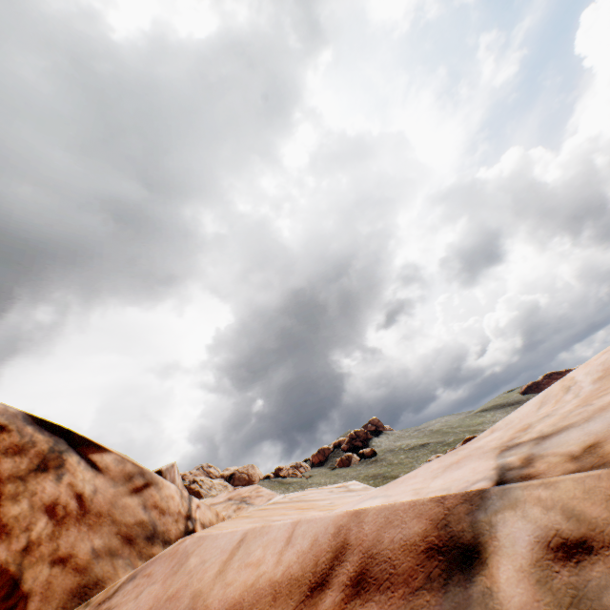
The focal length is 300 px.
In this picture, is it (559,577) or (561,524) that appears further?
(561,524)

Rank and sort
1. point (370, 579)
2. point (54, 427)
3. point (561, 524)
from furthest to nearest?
point (54, 427)
point (370, 579)
point (561, 524)

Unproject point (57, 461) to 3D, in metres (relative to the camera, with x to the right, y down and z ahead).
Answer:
(-4.72, 2.99, 5.82)

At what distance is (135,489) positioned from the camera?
22.2ft

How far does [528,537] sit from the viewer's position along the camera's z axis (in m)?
1.75

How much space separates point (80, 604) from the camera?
4.59 meters

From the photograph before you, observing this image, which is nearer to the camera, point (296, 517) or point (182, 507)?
point (296, 517)

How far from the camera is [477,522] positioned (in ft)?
6.60

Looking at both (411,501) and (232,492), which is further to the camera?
(232,492)

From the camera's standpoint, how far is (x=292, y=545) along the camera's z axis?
2.89m

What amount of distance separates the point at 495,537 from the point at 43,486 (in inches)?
273

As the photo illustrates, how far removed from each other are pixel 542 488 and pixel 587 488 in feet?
0.77

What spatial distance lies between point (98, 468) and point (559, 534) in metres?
7.73

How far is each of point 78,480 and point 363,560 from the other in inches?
244

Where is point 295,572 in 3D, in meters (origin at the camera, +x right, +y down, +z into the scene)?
(-0.08, 2.22, 2.54)

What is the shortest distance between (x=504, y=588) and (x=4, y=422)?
7533 millimetres

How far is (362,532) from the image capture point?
253 cm

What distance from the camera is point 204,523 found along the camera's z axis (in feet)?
26.1

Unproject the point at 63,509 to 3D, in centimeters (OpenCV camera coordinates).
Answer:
(-421, 357, 532)

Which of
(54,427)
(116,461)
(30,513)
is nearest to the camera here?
(30,513)

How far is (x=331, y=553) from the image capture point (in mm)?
2510

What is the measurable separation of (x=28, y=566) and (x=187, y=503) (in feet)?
12.3

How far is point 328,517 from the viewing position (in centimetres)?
297
